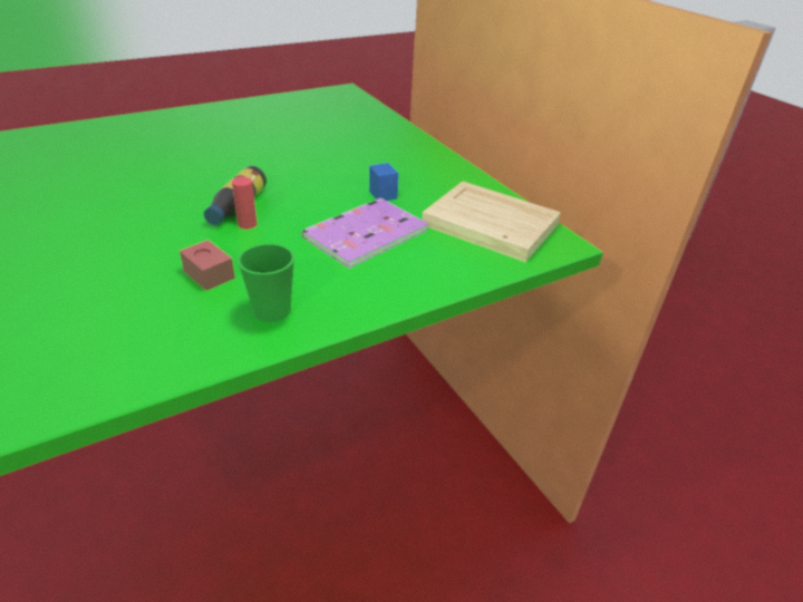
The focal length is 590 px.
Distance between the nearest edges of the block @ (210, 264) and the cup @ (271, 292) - 2.6 inches
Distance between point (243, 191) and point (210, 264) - 6.3 inches
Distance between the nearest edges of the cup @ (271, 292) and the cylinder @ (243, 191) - 7.2 inches
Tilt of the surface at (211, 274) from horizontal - 90°
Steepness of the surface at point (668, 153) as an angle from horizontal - 90°
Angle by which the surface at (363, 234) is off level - 0°
